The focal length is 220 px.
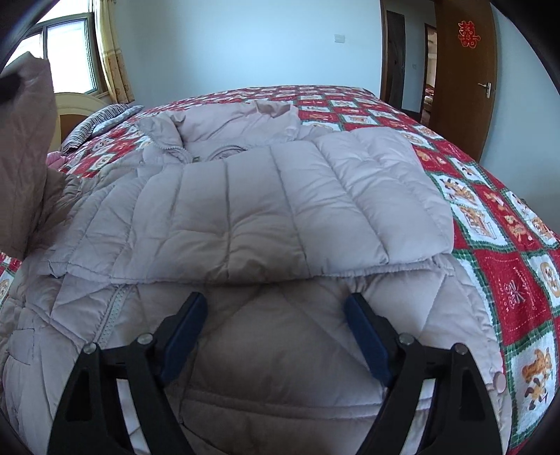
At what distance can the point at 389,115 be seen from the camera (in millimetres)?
457

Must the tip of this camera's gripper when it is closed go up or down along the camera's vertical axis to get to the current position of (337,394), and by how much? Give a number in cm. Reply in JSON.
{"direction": "down", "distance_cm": 3.2}

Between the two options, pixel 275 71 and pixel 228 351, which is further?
pixel 275 71

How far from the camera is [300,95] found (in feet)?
2.187

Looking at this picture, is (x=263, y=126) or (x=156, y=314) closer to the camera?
(x=156, y=314)

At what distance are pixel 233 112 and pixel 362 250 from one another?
0.326 metres

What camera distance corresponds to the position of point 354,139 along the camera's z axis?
193 mm

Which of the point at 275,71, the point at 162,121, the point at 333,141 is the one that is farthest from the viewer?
the point at 275,71

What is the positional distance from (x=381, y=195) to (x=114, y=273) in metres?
0.200

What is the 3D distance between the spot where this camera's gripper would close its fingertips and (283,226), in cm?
4.5

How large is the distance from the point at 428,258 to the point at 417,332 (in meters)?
0.051

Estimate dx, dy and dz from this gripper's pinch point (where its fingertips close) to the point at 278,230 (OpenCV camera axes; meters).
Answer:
(0.002, -0.042, 0.007)

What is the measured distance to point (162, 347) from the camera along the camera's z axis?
0.062m

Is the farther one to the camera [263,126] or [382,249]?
[263,126]

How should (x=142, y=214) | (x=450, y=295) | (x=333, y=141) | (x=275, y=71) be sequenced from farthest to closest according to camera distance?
(x=275, y=71)
(x=333, y=141)
(x=142, y=214)
(x=450, y=295)

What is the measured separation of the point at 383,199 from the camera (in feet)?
0.434

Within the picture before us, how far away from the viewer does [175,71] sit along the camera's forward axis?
1.573 metres

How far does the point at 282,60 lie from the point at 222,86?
2.181 ft

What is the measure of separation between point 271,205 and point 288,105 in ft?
0.705

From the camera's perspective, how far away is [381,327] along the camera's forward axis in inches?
2.94

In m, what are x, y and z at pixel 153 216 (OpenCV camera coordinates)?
(-0.104, -0.019, 0.166)

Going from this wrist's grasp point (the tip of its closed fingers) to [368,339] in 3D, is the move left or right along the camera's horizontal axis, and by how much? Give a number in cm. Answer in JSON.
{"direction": "right", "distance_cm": 3.8}

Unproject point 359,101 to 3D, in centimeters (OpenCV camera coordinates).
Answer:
(29.3, -46.7, 57.7)

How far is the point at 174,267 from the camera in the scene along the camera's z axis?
0.404 ft

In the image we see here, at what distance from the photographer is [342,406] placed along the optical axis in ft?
0.227

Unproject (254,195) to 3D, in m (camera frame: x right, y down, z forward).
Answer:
(-0.015, -0.034, 0.165)

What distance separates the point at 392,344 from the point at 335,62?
231.7 cm
